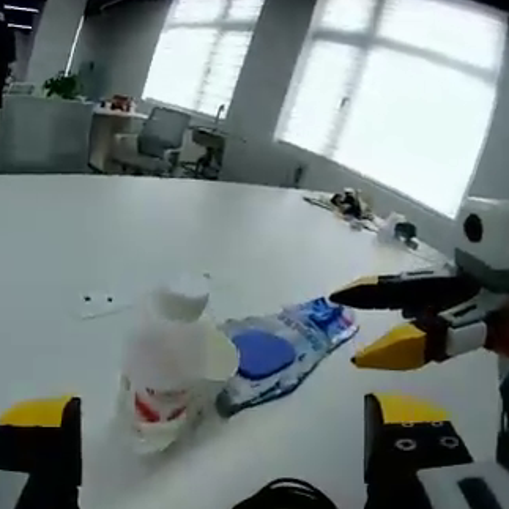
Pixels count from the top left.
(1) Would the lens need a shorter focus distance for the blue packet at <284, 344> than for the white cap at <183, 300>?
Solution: no
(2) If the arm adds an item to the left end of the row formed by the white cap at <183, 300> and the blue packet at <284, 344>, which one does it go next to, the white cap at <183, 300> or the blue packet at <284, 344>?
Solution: the white cap
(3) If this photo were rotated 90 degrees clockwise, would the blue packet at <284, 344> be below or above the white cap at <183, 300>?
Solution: below
